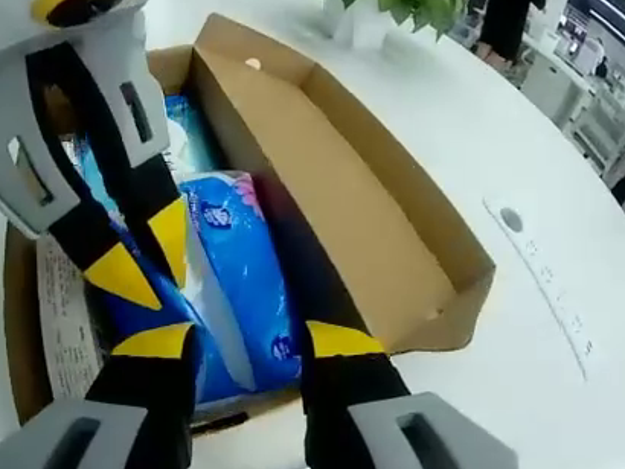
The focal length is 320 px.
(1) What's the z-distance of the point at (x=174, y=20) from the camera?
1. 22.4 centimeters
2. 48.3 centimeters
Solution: 2. 48.3 centimeters
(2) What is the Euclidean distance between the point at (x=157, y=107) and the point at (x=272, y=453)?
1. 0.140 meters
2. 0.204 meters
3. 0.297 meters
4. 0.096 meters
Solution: 2. 0.204 meters
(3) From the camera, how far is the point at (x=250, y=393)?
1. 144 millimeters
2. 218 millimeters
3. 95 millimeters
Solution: 1. 144 millimeters
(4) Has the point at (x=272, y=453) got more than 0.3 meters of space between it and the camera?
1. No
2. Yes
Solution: 1. No
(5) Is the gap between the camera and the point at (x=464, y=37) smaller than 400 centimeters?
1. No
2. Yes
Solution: 2. Yes
